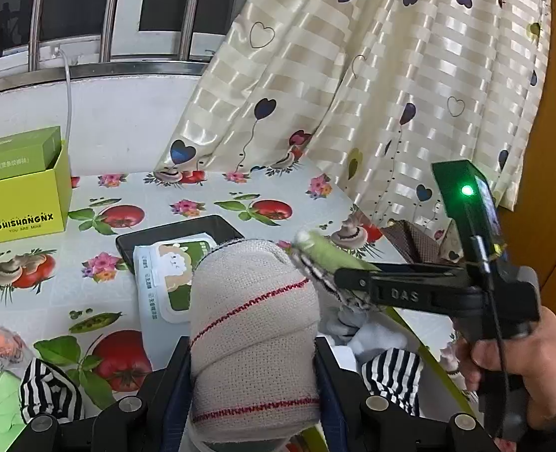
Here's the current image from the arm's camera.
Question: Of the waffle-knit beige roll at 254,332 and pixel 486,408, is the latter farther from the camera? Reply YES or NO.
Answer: YES

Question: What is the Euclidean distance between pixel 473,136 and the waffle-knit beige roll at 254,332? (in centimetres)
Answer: I'd say 82.3 centimetres.

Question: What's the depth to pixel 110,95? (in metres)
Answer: Roughly 0.444 metres from the viewpoint.

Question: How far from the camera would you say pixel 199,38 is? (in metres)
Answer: 0.502 metres or so.

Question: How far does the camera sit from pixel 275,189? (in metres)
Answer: It's 0.584 metres away.

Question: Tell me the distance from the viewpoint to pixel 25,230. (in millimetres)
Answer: About 316 millimetres from the camera.

